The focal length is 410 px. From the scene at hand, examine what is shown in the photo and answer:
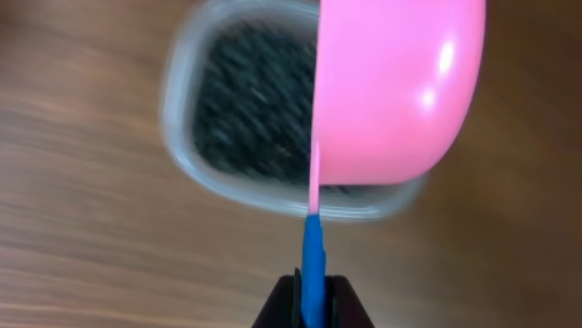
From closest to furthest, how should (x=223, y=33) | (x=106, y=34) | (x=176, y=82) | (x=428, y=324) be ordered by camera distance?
(x=176, y=82) < (x=223, y=33) < (x=106, y=34) < (x=428, y=324)

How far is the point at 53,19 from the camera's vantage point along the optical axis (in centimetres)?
26.2

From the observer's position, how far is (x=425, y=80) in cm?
8.6

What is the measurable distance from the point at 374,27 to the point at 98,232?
0.253 meters

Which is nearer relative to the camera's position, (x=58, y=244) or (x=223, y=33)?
(x=223, y=33)

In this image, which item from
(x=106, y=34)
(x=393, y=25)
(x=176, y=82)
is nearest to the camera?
(x=393, y=25)

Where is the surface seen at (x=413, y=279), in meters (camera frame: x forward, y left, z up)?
(0.348, -0.106, -0.099)

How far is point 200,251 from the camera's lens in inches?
11.73

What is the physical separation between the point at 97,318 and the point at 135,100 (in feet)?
0.483

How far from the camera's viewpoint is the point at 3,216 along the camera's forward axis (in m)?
0.263

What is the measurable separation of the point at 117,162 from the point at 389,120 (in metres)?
0.234

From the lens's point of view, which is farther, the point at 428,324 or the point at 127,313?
the point at 428,324

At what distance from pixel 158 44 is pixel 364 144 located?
9.03 inches

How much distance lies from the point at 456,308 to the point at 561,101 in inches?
8.87

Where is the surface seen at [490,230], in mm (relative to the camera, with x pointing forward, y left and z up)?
(368, -184, -61)

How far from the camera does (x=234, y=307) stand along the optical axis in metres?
0.307

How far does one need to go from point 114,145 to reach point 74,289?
97 mm

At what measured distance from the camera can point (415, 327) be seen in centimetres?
35.2

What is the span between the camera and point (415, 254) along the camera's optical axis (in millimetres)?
347

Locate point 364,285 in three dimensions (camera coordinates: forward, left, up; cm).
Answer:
(33.6, -6.1, -9.9)

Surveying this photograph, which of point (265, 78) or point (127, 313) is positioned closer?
point (265, 78)

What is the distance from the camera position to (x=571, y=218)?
0.395 meters

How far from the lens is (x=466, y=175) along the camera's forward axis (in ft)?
1.172
